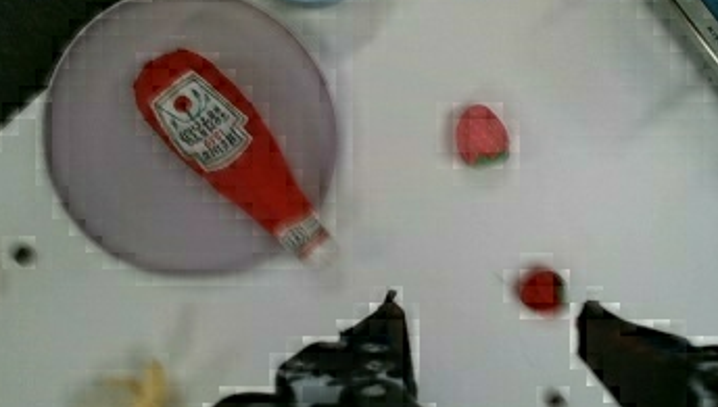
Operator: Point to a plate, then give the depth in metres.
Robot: <107, 193>, 0.548 m
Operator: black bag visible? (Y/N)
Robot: N.
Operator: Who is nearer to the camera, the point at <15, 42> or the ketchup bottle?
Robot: The ketchup bottle.
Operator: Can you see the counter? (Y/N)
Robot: Y.
